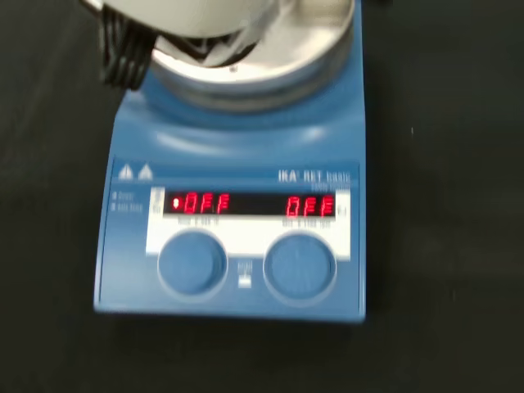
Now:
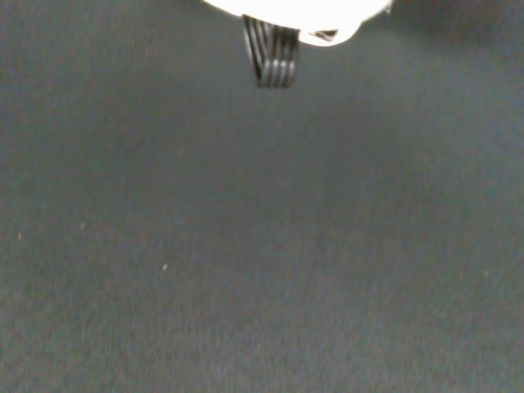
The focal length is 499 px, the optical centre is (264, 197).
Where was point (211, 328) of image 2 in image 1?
out of view
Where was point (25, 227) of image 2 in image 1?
out of view
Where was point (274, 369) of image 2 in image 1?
out of view
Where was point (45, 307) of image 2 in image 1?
out of view
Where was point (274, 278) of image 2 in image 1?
out of view
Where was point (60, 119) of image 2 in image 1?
out of view
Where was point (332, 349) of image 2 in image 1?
out of view
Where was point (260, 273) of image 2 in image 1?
out of view
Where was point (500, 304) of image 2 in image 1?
out of view
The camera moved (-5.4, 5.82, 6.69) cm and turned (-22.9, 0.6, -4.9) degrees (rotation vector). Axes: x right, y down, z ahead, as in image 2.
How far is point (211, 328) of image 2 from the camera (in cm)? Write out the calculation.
Same point in image 1: out of view, so can't triangulate
Estimated depth ~ 23.2 cm
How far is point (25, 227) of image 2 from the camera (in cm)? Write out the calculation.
Same point in image 1: out of view, so can't triangulate
Estimated depth ~ 24.0 cm
